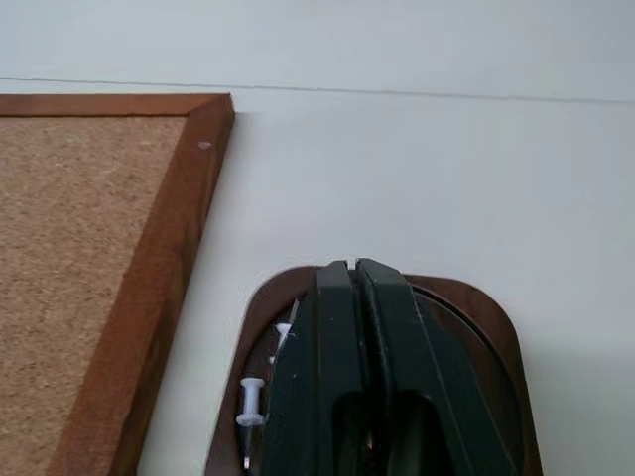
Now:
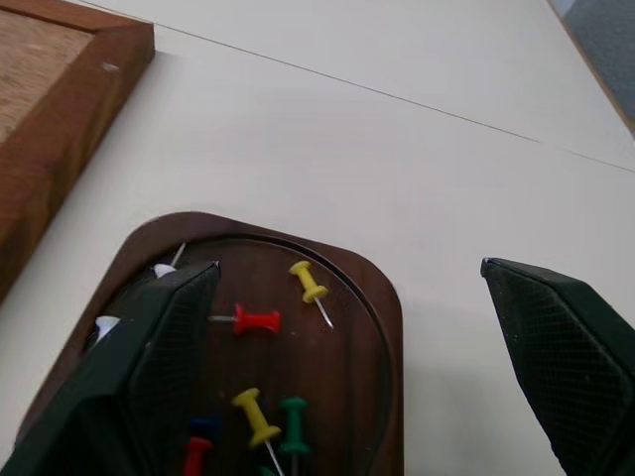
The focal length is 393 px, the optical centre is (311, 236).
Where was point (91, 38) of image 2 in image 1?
[185, 121]
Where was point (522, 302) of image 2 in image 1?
on the gripper
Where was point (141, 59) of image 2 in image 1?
[227, 126]
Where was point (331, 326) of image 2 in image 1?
hidden
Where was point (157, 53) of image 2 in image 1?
[237, 114]
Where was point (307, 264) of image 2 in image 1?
hidden
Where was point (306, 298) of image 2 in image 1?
hidden
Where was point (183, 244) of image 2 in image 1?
[295, 301]
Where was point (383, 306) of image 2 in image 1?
[497, 332]
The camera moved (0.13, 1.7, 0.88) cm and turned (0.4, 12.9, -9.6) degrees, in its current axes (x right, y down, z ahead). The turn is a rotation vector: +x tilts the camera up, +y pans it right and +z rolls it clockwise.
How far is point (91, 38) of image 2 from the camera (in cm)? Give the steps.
Same point in image 1: (185, 121)
Lens distortion: small
Corrected for the turn = (185, 121) rotated by (-0.4, -12.9, 9.6) degrees = (103, 83)
Parallax in y = 83 - 38 = 45 px
Pixels from centre = 83 - 236 = -153 px
Depth = (focal length * move down - pixels from centre * move ahead) / parallax = (393 * 1.7 - (-153) * 0.88) / 45 = (668.1 - (-134.64)) / 45 = 802.74 / 45 = 17.8 cm
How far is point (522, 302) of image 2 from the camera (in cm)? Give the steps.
Same point in image 1: it moves with the camera, so can't triangulate
Estimated depth ~ 8.4 cm
